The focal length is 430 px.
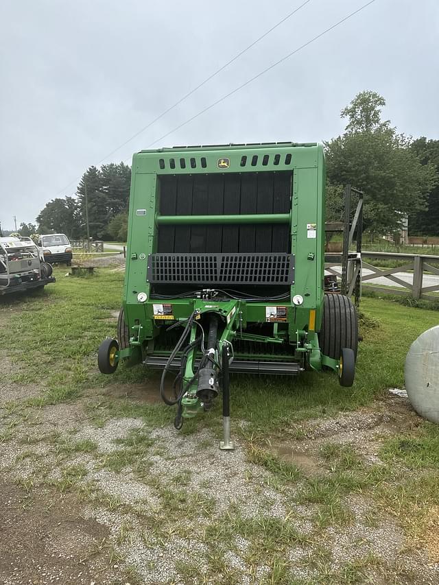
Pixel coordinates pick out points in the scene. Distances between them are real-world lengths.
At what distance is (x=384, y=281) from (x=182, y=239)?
12266 millimetres

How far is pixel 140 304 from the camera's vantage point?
4359 millimetres

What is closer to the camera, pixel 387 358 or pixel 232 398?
pixel 232 398

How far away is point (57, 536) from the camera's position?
245 cm

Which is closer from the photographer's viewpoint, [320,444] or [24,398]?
[320,444]

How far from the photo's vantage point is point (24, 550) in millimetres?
2346

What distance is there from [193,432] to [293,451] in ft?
2.88

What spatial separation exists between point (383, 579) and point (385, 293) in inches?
412

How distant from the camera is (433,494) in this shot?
2.76 meters

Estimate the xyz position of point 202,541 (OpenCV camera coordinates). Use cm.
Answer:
(-9, 138, 238)

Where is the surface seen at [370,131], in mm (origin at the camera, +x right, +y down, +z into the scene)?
(13321, -14197, 37844)

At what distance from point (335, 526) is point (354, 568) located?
311mm

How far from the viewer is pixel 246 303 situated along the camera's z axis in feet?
13.8

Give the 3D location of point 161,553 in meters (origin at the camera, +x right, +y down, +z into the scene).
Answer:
(-0.31, 1.40, 2.31)

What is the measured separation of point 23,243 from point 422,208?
36364mm

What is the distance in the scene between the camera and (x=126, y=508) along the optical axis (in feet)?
8.82

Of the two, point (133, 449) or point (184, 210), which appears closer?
point (133, 449)

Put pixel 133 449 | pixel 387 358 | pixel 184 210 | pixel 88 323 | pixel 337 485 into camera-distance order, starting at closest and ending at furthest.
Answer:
pixel 337 485, pixel 133 449, pixel 184 210, pixel 387 358, pixel 88 323

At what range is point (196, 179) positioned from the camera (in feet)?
15.8

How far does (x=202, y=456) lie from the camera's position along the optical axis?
3.32 metres

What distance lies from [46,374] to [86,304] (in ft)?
17.2

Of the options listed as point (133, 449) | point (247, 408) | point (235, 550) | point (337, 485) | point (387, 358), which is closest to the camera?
point (235, 550)

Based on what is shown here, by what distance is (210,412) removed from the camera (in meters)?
4.09
